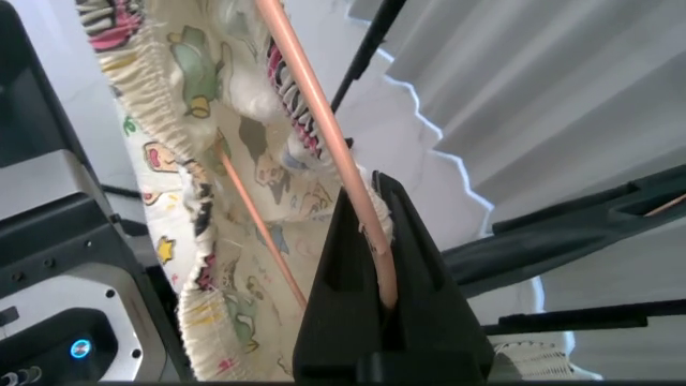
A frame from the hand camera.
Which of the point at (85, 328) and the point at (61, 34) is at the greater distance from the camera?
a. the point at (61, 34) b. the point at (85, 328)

a

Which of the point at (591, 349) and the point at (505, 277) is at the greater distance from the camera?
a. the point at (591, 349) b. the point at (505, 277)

a

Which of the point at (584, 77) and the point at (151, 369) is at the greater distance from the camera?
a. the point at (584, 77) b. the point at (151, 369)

a

